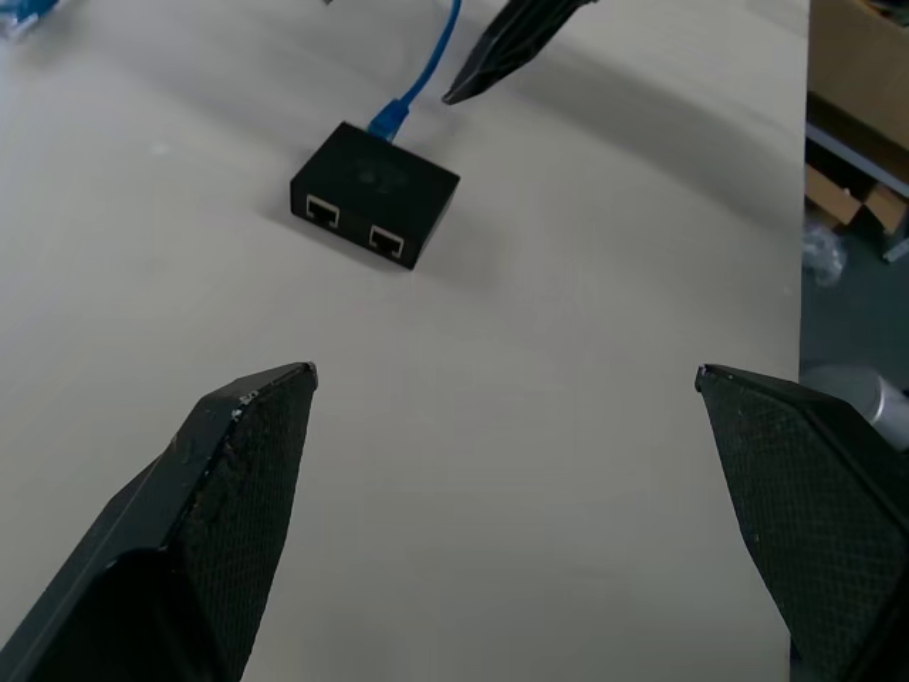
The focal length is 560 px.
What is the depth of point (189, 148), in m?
0.201
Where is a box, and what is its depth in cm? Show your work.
Position in the image: (377, 192)
Edge pixels: (307, 162), (437, 224)
Span in the image = sqrt((437 - 307)^2 + (224 - 162)^2) = 144 px
True span ≈ 5.1 cm
Distance from the camera = focal length * true span / span in the image = 560 * 5.1 / 144 = 19.8 cm
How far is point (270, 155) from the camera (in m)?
0.210
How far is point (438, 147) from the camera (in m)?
0.237
